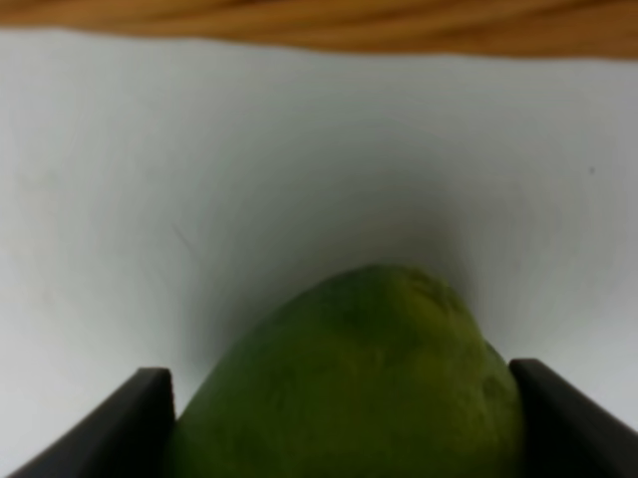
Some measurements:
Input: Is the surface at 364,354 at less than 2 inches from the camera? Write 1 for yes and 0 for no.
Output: 0
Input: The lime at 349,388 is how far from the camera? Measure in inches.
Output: around 3.6 inches
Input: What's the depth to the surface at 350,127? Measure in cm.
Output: around 13.3 centimetres
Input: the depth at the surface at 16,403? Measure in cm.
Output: around 14.5 centimetres
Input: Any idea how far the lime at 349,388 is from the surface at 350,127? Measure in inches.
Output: around 2.5 inches
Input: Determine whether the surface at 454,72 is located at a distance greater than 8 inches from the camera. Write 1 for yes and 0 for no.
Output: 0
